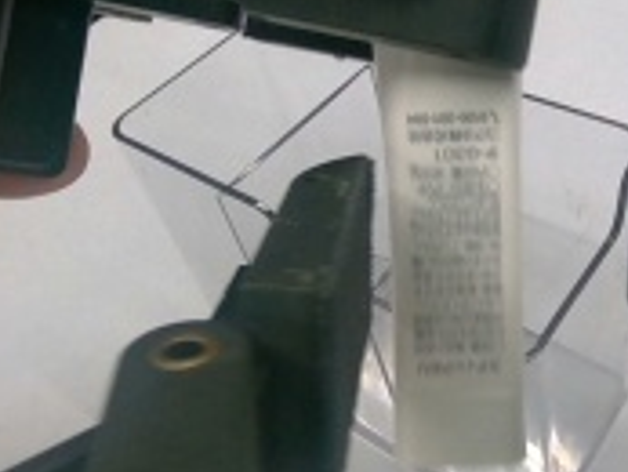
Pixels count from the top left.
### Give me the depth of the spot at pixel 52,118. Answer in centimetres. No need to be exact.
14cm

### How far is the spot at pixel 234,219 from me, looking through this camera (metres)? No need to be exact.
0.20m

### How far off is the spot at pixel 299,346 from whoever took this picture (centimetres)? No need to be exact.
7cm

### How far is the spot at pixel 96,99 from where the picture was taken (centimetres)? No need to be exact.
42cm

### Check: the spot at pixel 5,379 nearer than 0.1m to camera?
nope

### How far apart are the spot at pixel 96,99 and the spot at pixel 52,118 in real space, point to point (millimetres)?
285mm

